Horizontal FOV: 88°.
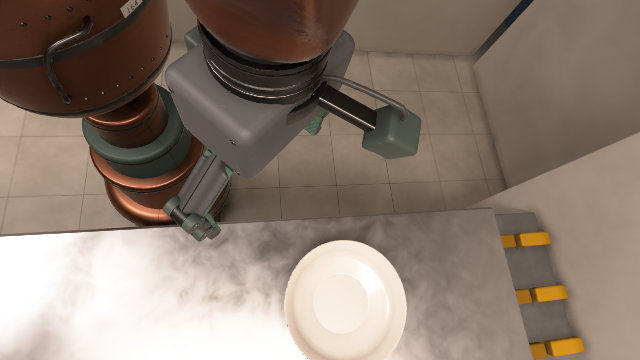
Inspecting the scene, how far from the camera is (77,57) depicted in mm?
538

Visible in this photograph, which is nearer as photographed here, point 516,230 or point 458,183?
point 516,230

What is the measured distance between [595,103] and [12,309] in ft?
6.64

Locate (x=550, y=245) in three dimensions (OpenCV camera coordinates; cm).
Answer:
(80.7, 22.9, 116.2)

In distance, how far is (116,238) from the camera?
70.4 cm

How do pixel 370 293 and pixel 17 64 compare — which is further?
pixel 370 293

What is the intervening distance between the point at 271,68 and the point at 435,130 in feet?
6.55

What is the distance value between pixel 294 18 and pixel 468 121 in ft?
7.18

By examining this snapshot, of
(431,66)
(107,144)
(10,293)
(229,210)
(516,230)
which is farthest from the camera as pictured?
(431,66)

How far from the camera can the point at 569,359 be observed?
3.624 feet

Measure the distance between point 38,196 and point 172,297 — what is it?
4.151 feet

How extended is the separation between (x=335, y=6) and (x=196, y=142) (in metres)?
1.20

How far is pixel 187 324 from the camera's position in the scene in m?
0.68

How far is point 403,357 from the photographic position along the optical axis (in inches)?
28.60

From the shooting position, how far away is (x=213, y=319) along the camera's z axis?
0.69 meters

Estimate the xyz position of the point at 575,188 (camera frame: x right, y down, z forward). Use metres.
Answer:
(0.820, 0.027, 1.064)

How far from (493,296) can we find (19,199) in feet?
6.20

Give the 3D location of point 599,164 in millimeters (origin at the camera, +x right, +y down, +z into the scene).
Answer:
(833, -46, 988)

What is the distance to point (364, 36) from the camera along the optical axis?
196.8 centimetres

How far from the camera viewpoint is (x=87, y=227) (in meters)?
1.49

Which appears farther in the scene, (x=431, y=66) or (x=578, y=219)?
(x=431, y=66)

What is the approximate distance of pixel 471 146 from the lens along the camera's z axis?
2.00 meters

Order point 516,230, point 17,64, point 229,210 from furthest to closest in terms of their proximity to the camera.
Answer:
point 229,210
point 516,230
point 17,64
